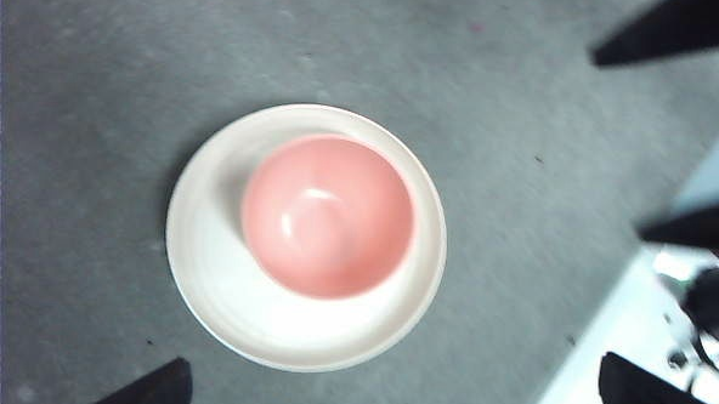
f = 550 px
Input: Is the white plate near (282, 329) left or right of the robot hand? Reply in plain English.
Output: Relative to my fingers, the white plate is on my left.
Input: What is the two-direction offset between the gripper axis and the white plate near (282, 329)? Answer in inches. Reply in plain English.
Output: To line the gripper up with the white plate near (282, 329) in its own frame, it should move 3.4 in left and 5.3 in down.
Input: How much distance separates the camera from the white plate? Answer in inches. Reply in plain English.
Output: In this image, the depth of the white plate is roughly 16.1 in.
